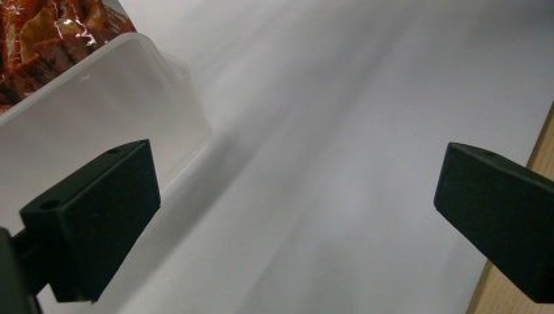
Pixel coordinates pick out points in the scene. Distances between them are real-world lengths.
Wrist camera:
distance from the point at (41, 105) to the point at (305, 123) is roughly 0.138 m
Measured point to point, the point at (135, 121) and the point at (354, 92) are 0.142 m apart.
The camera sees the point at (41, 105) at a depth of 0.108 m.
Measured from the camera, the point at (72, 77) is 0.112 m away.
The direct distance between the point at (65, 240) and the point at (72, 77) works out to 0.082 m.
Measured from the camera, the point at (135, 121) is 0.144 m away.
